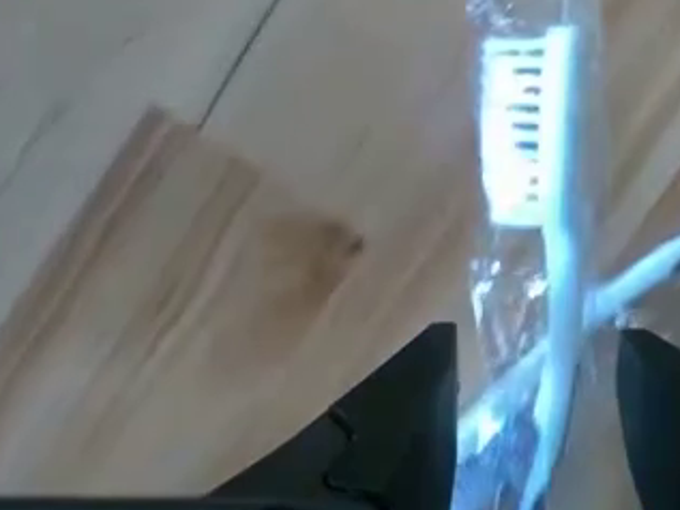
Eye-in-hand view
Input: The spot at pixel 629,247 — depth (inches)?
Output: about 5.2 inches
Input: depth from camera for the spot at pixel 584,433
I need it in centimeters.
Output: about 13.8 centimeters
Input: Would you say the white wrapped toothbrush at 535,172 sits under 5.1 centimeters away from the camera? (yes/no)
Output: no
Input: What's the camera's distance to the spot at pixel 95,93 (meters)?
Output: about 0.120 meters
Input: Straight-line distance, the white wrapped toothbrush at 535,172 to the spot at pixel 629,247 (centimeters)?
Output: about 2.7 centimeters
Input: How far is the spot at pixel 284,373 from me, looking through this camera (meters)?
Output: about 0.135 meters
